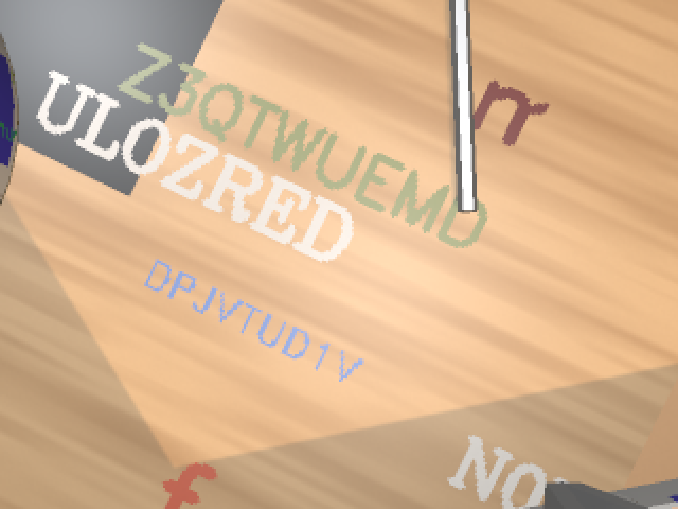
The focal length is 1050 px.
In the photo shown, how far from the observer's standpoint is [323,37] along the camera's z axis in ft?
0.697

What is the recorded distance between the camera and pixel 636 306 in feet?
0.679

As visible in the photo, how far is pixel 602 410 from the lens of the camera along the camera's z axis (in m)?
0.206

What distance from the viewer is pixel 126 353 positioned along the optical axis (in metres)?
0.209

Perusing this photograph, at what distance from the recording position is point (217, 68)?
213 mm

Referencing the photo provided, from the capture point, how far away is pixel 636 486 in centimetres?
20.3

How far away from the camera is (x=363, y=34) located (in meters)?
0.212
